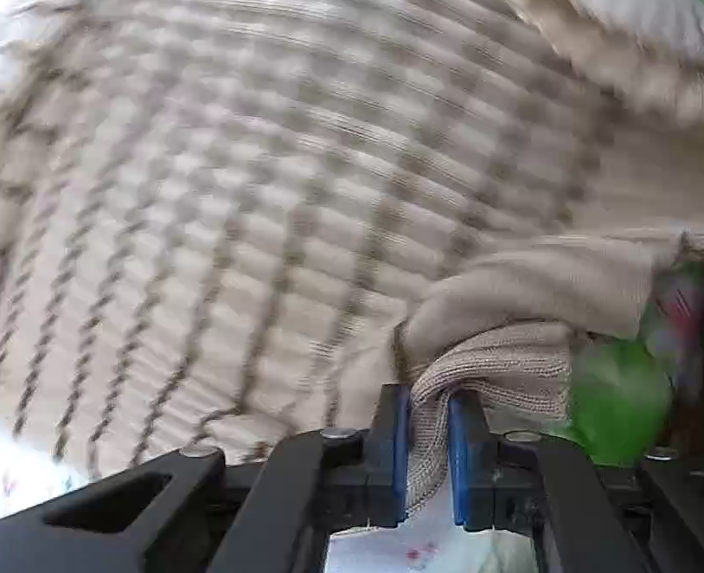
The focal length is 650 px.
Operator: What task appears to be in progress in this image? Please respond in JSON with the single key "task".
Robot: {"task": "manipulating a knitted garment, possibly to fold or move it"}
Operator: What is the distance between the camera and the sweater near (x=265, y=136)? Report lengths in inches. Reply in plain English.
Robot: About 10.1 inches.
Operator: Tell me how far into the scene point (x=8, y=416) sits, measured from the camera. Report lengths in inches. Reply in plain English.
Robot: Around 11.3 inches.
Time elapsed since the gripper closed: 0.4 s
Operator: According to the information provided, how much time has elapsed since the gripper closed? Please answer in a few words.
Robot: 0.4 seconds
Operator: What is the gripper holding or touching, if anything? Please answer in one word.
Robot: Fabric
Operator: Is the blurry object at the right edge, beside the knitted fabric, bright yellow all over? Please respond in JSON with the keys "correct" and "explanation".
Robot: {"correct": false, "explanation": "The blurry area at the right edge is not bright yellow; it is mainly bright green, with darker and reddish patches nearby."}
Operator: depth of point (x=368, y=173) relative to point (x=41, y=520), how much more
Report lengths in inches. Reply in plain English.
Robot: by 6.4 inches
